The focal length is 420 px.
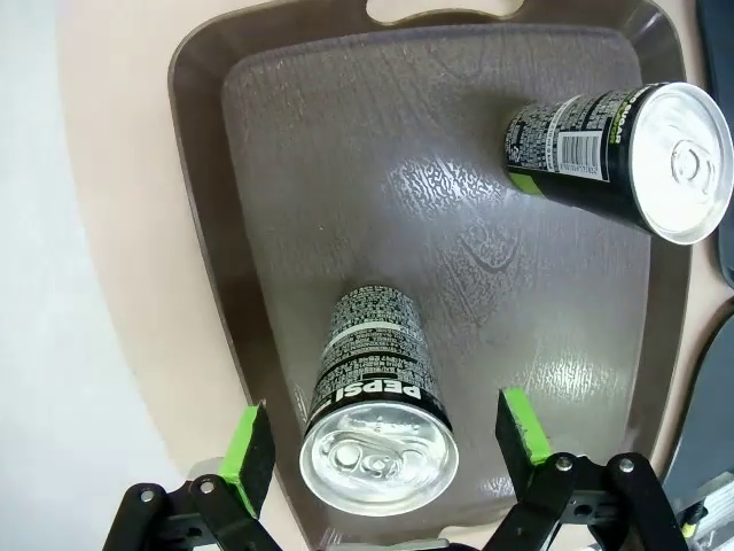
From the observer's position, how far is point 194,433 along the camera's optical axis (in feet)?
0.87

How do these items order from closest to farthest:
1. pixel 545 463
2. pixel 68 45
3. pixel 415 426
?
pixel 545 463 < pixel 415 426 < pixel 68 45

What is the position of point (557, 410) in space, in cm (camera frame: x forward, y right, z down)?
(26.5, 13.6, 9.2)

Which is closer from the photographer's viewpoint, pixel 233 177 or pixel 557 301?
pixel 233 177

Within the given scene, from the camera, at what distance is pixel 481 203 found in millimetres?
218

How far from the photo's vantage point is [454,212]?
21.8 centimetres

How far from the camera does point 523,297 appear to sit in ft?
0.77

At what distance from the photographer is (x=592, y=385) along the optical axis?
26.0 centimetres

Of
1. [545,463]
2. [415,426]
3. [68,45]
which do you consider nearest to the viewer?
[545,463]

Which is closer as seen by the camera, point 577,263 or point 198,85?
point 198,85

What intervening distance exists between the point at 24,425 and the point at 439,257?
383 mm

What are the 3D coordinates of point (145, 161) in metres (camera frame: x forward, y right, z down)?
(0.205, -0.125, -0.067)

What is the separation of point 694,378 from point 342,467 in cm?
32.3

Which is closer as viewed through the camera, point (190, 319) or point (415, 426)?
point (415, 426)

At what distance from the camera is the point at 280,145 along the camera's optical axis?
0.671 ft

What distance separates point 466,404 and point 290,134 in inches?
7.69

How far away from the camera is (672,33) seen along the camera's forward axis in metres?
0.16

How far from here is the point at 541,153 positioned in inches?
6.20

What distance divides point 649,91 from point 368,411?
12.9cm

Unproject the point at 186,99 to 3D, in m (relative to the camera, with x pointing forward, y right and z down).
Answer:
(0.178, -0.089, -0.089)

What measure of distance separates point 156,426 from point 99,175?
178 millimetres

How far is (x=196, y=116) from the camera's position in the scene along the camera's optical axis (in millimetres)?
185

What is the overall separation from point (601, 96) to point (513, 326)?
153 mm
